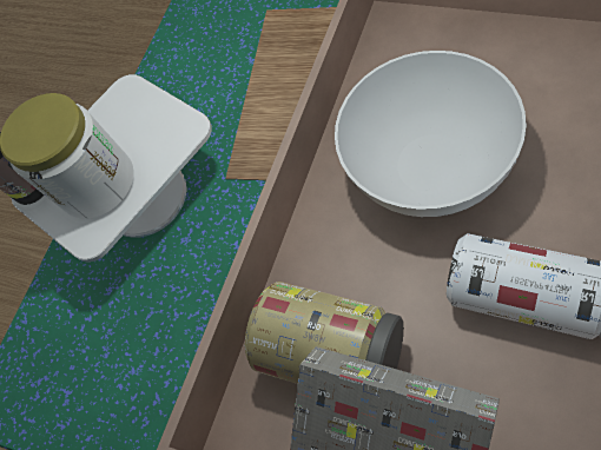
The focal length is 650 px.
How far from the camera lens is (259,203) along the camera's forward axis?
649 mm

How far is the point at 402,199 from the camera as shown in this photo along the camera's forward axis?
0.679 meters

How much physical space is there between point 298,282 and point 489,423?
0.266 meters

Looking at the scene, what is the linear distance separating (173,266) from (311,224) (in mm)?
163

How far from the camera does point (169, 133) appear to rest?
27.73 inches

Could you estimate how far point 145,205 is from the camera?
26.49 inches

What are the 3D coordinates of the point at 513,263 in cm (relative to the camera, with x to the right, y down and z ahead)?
(18.6, 3.4, 56.0)

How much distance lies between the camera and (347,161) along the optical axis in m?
0.661

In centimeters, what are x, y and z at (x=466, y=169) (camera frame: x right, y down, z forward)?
(17.7, -6.0, 68.5)

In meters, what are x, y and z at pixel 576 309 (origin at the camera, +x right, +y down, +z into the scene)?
(0.233, 0.071, 0.537)

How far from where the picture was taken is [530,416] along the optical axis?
567 millimetres

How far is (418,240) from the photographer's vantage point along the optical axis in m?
0.667

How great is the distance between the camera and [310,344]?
21.97 inches

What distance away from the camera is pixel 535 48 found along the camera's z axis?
73.5cm

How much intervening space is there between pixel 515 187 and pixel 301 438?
1.103 ft
